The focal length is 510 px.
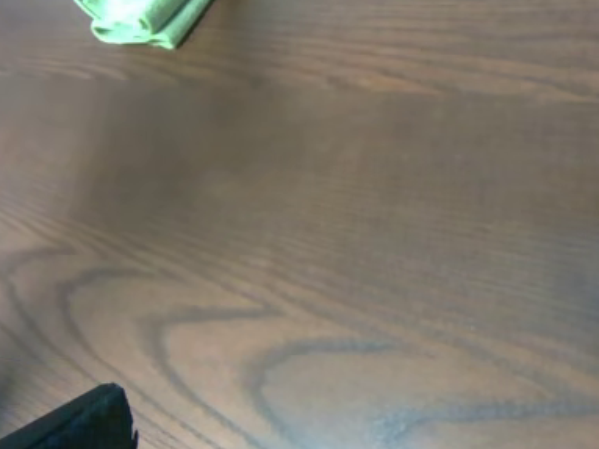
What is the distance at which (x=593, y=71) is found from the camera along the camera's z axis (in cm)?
30.1

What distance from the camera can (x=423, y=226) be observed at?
1.026 ft

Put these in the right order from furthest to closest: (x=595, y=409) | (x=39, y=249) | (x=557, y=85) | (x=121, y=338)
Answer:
1. (x=39, y=249)
2. (x=121, y=338)
3. (x=557, y=85)
4. (x=595, y=409)

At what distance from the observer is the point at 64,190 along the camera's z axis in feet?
1.662

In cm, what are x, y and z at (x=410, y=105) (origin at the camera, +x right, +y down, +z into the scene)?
(8.0, -8.5, 35.9)

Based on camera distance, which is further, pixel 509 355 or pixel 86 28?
pixel 86 28

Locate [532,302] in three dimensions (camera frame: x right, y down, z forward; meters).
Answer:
(0.127, 0.042, 0.261)

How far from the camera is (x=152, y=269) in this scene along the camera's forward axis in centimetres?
40.6

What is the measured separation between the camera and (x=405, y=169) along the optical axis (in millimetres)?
337

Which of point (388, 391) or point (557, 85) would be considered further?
point (557, 85)

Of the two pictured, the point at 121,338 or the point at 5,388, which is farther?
the point at 5,388

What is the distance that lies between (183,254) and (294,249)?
96 millimetres

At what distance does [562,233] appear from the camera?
0.268 meters

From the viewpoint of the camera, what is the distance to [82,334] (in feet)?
1.349

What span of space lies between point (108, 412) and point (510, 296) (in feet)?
0.753

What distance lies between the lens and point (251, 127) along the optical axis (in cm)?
42.6

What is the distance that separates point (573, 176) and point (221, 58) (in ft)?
1.100

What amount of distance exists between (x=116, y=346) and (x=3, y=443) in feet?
1.078

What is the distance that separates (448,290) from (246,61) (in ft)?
0.956

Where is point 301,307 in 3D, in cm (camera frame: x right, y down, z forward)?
(0.2, 5.3, 32.9)

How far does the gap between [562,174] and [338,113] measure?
0.564 ft

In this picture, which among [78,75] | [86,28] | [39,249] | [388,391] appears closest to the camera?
[388,391]

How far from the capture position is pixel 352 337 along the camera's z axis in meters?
0.303
